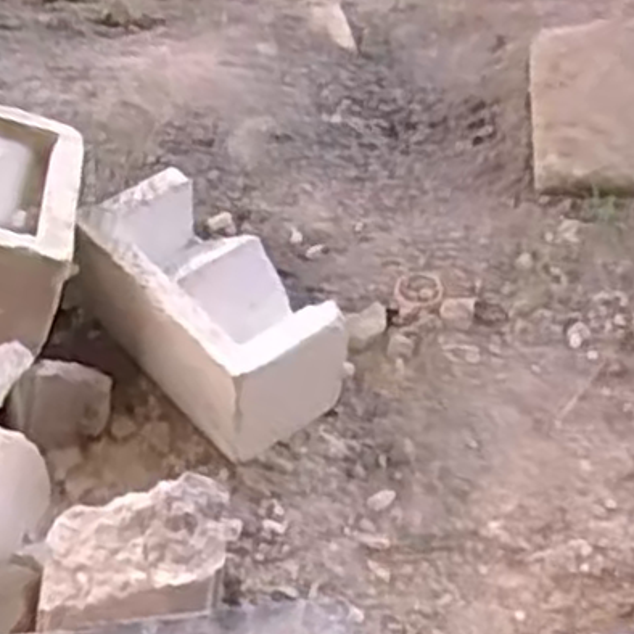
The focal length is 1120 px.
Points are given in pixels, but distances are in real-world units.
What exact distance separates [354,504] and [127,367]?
20.2cm

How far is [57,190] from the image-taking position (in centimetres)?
79.5

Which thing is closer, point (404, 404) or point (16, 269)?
point (16, 269)

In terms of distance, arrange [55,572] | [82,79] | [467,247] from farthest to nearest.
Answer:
[82,79] → [467,247] → [55,572]

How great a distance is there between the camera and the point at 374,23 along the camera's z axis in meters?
1.184

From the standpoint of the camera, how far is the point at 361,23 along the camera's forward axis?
1.184m

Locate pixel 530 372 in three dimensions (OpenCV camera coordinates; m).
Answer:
(0.155, 0.041, 0.839)

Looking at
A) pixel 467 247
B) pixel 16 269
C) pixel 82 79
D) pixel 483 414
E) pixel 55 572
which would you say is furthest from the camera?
pixel 82 79

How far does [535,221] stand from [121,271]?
0.342 meters

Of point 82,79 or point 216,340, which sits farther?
point 82,79

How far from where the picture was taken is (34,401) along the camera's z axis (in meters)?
0.762

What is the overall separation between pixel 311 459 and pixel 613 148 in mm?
363

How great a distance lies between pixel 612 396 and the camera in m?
0.826

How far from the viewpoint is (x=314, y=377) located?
846mm

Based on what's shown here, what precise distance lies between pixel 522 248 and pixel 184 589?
417 millimetres

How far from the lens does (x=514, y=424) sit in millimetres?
813

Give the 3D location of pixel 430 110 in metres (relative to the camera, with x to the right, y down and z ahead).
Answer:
(0.104, -0.191, 1.048)

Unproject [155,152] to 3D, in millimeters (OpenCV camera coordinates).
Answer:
(-142, -145, 977)

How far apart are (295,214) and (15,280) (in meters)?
0.281

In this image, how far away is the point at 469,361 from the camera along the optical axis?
84.5cm

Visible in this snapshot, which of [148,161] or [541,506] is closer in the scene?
[541,506]

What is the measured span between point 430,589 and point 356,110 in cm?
49.1

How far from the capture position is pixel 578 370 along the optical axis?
2.755ft
